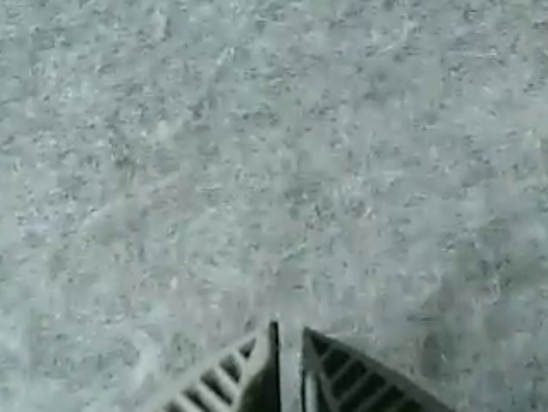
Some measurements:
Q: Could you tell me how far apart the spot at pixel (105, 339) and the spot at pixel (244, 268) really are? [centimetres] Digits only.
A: 4
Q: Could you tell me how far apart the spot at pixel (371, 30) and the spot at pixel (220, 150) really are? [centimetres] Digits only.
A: 7
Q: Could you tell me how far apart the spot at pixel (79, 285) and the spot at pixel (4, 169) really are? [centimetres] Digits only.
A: 6
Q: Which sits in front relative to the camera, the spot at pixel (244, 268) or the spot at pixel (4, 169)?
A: spot at pixel (244, 268)
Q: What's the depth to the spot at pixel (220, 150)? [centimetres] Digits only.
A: 26
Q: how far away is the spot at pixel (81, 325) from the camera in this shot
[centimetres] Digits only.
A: 23
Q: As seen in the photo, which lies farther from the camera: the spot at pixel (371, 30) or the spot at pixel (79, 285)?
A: spot at pixel (371, 30)
